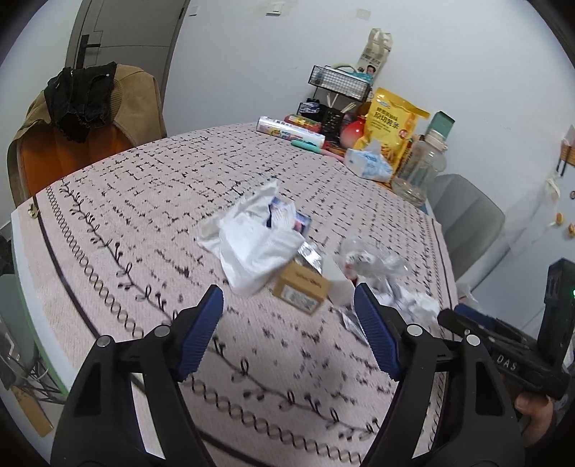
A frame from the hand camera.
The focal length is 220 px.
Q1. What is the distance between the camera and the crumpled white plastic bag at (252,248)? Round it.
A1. 19 cm

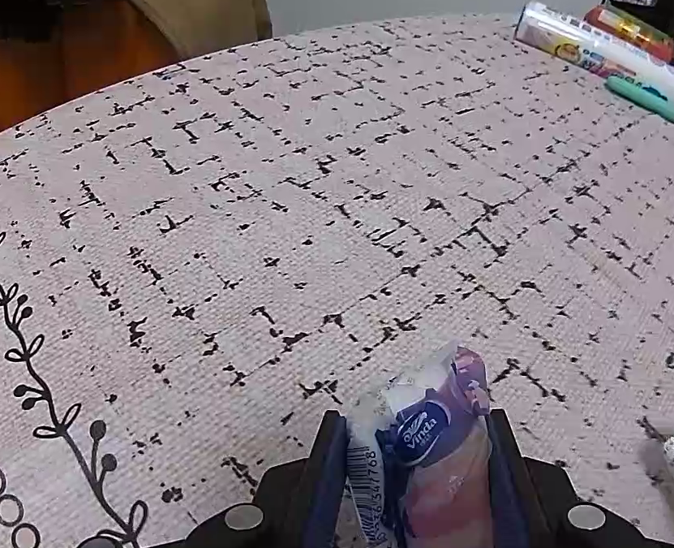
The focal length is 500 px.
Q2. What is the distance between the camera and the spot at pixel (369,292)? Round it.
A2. 21 cm

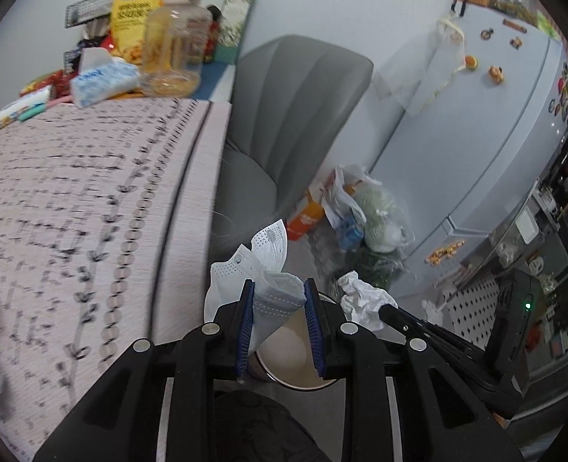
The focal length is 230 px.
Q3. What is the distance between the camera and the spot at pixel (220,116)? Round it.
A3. 32 cm

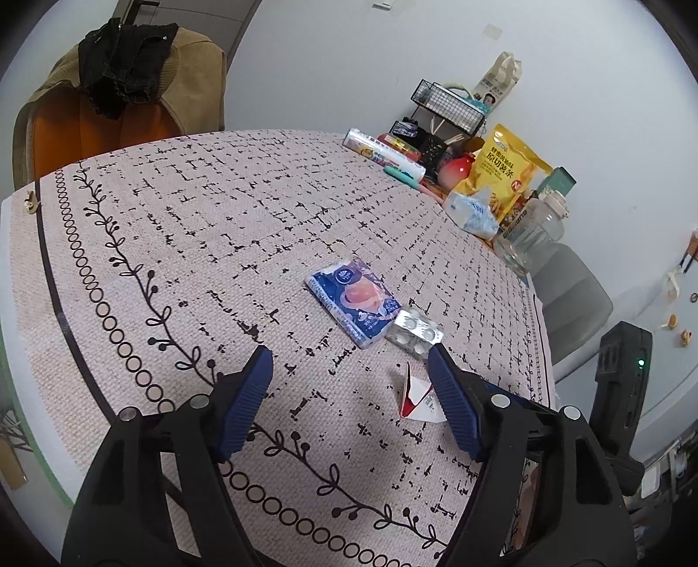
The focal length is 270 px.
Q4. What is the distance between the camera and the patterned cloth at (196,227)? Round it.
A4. 20 cm

